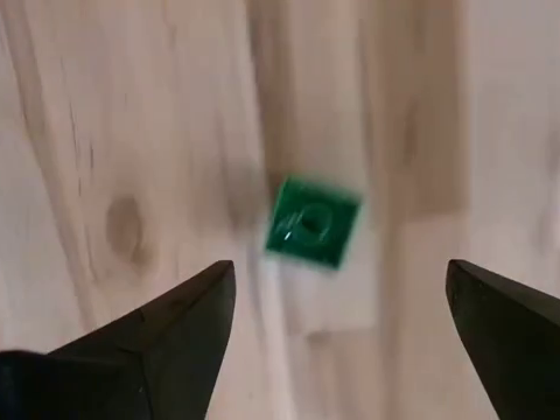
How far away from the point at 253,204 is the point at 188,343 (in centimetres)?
9.9

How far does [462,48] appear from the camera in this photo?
153mm

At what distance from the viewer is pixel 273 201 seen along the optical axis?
170 millimetres

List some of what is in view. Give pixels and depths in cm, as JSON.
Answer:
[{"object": "small green block", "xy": [312, 221], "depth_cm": 14.7}]

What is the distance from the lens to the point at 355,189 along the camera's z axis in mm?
167

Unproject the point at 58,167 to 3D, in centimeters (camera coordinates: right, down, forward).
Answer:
(-9.7, -1.9, 17.3)

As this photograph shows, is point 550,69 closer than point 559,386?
No

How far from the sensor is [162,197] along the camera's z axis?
6.81 inches

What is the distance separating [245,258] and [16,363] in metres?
0.14

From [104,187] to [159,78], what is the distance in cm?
5.4

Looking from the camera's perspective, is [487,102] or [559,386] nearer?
[559,386]

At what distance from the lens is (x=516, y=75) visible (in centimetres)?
15.4

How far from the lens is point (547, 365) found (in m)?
0.06

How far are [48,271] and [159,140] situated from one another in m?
0.08

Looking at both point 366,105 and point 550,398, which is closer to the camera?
point 550,398

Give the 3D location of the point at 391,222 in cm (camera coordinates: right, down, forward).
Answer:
(5.1, 0.6, 16.9)

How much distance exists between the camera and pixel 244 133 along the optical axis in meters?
0.17

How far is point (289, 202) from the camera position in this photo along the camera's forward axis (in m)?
0.15
